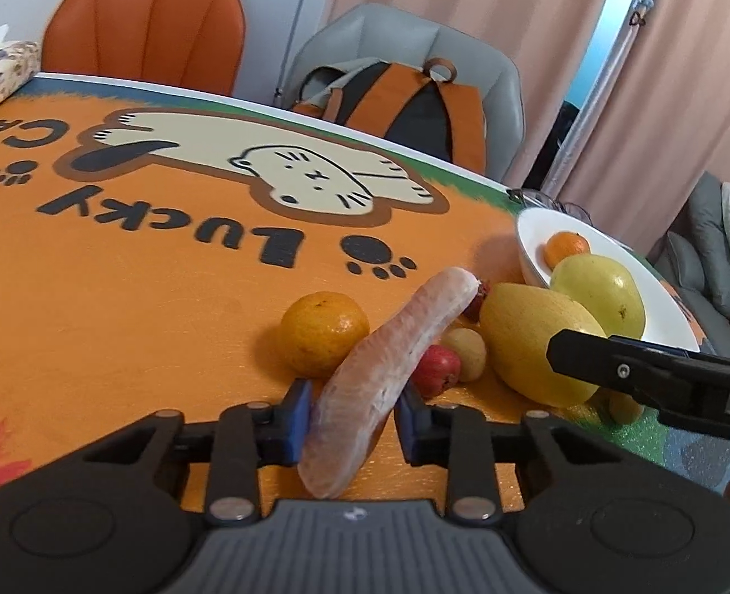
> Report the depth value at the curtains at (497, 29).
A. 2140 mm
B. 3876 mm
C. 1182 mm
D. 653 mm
C
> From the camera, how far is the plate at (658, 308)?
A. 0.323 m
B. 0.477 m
A
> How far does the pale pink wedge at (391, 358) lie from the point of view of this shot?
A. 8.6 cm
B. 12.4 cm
B
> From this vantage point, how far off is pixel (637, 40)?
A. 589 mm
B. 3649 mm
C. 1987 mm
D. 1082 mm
D
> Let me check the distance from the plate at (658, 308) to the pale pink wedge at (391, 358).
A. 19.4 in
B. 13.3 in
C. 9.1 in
B
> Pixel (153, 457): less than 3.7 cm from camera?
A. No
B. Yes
A
